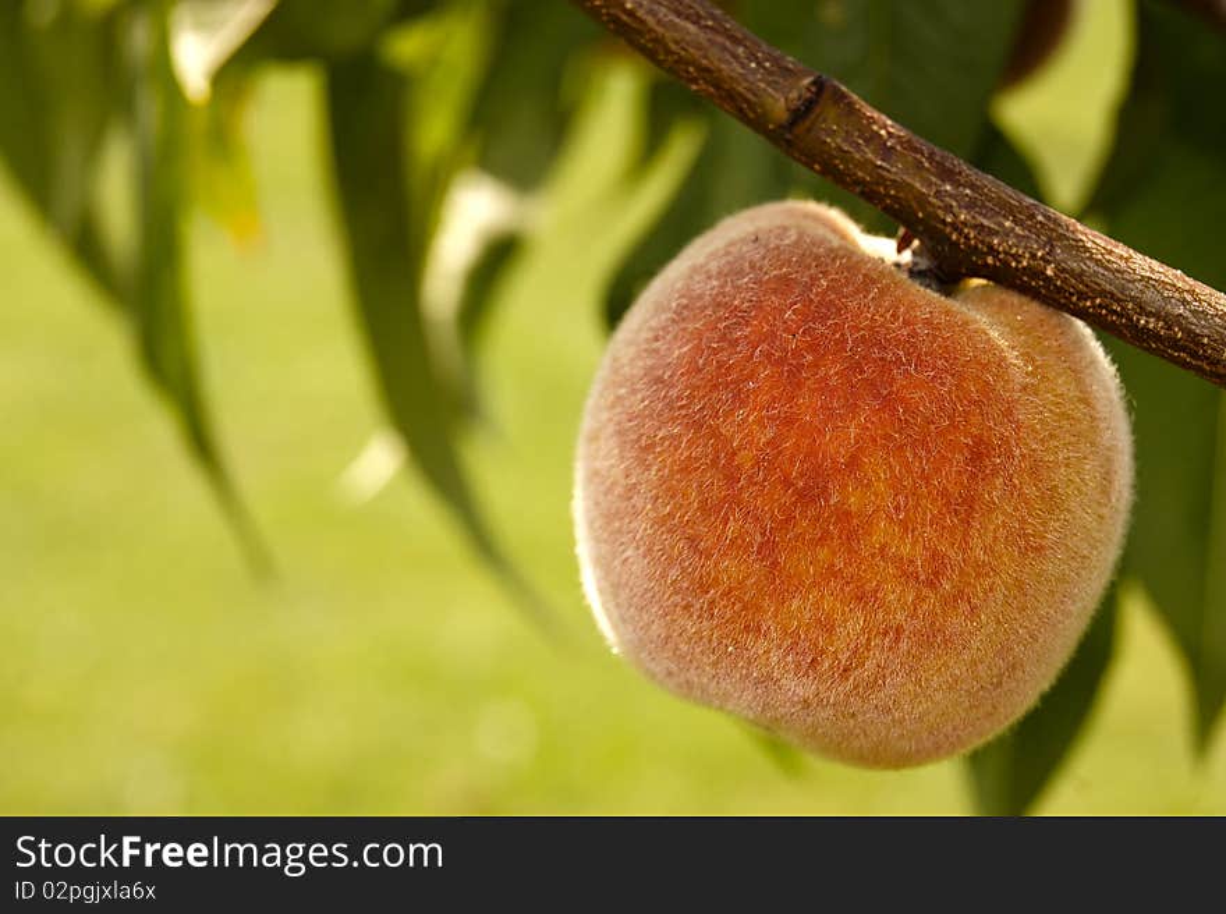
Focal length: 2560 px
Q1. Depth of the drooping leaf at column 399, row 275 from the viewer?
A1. 48 cm

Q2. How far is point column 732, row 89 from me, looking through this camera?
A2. 30 cm

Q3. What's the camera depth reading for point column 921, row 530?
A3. 31 cm

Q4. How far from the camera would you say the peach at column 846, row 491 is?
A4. 31 cm

